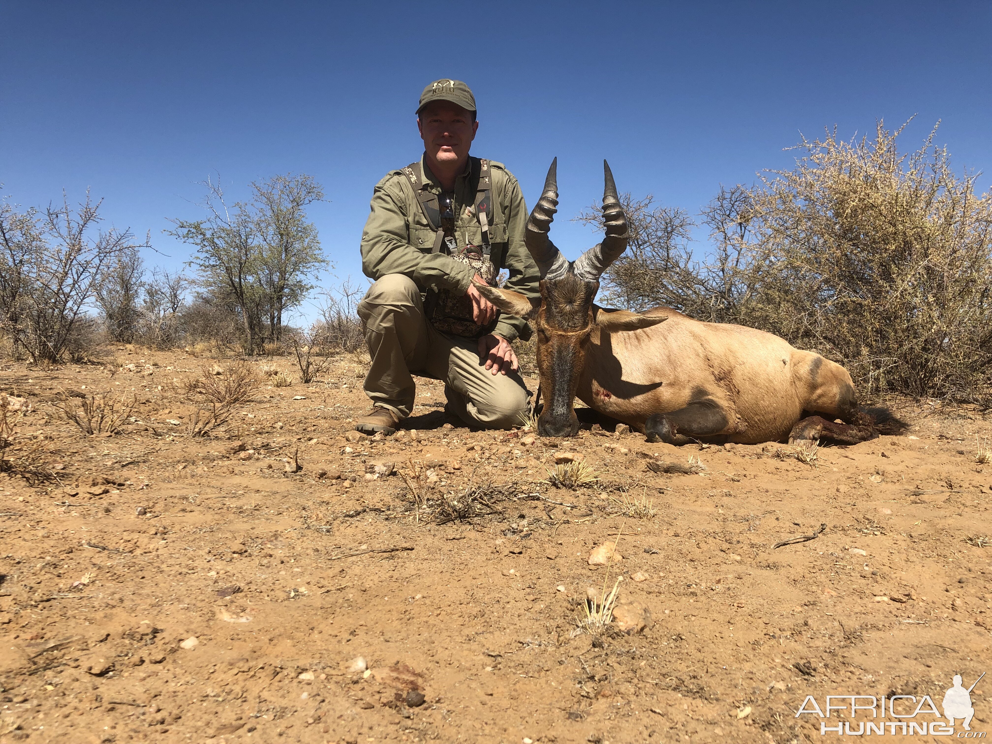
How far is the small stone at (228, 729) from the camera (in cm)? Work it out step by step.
Endpoints: (215, 730), (244, 725)
Physical size ≈ 7.6 cm
Size in the image = √((244 − 215)² + (730 − 725)²) = 29 px
Focal length ≈ 570 px
Depth = focal length × physical size / size in the image = 570 × 7.6 / 29 = 149.4 cm
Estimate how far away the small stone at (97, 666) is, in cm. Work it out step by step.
Endpoints: (80, 662), (113, 668)
Physical size ≈ 9.4 cm
Size in the image = √((113 − 80)² + (668 − 662)²) = 34 px
Depth = focal length × physical size / size in the image = 570 × 9.4 / 34 = 157.6 cm
